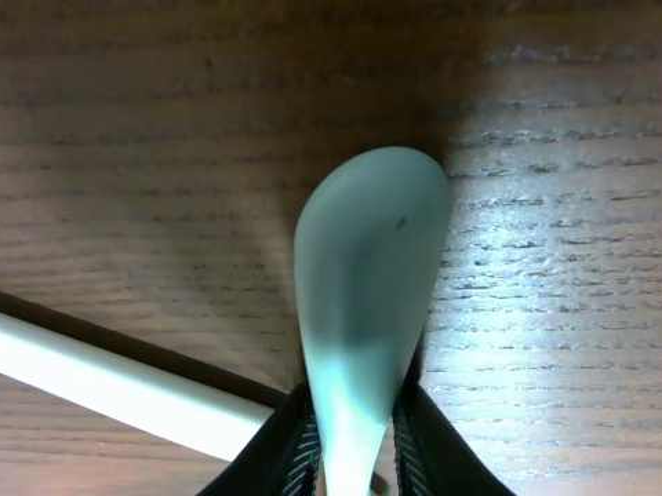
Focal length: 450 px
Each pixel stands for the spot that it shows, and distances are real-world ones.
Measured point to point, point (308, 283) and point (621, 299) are 5 cm apart.
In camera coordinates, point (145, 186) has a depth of 6 cm.
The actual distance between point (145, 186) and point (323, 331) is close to 3 cm.
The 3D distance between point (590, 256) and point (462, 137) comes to 3 cm.
